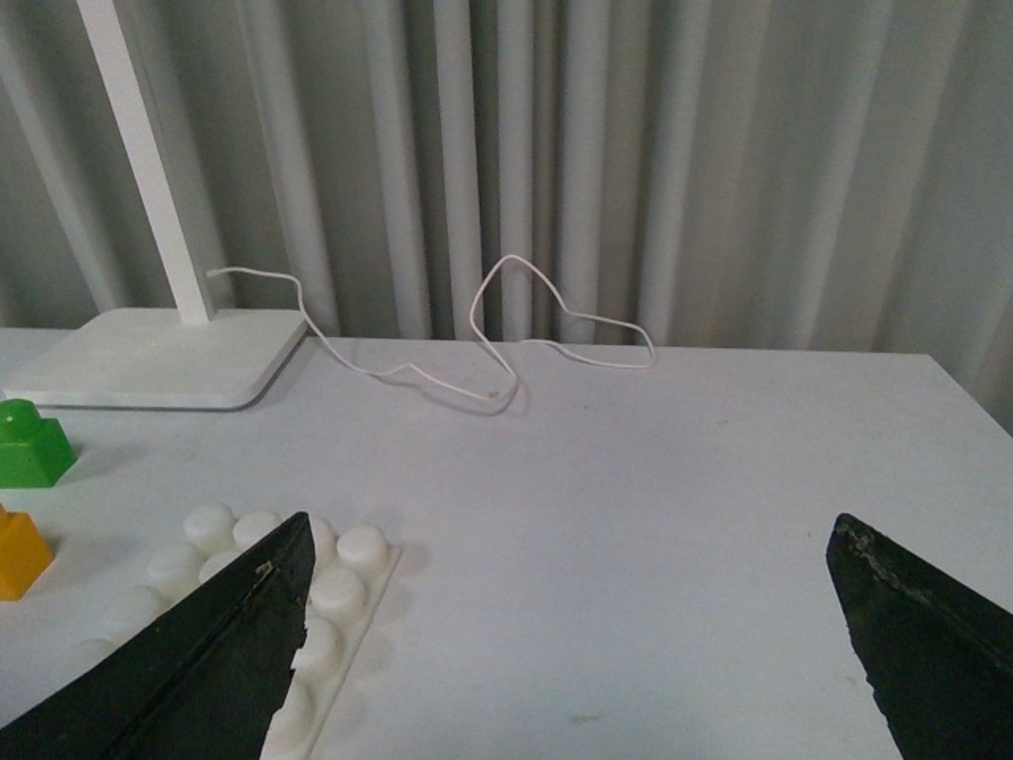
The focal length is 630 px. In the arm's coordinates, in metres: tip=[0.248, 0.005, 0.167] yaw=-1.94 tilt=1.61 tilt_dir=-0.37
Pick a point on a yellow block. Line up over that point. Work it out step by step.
Yellow block: pixel (26, 554)
Going straight down, the gripper lands: below the picture
Offset right in the picture: about -0.285 m
Offset up in the picture: about 0.187 m
Picture right, in the arm's axes = (cos(yaw), sin(yaw)) = (cos(-1.94), sin(-1.94)) = (-0.361, -0.933)
Picture up, in the arm's axes = (-sin(yaw), cos(yaw)) = (0.933, -0.361)
Move = offset right * picture right + offset up * picture up = -0.285 * (-0.361, -0.933) + 0.187 * (0.933, -0.361) = (0.277, 0.198) m
New position = tip + move = (0.248, 0.005) + (0.277, 0.198) = (0.525, 0.203) m
Length of the move = sqrt(0.277^2 + 0.198^2) = 0.340 m
Lined up already (within 0.02 m)? 0.340 >= 0.02, so no
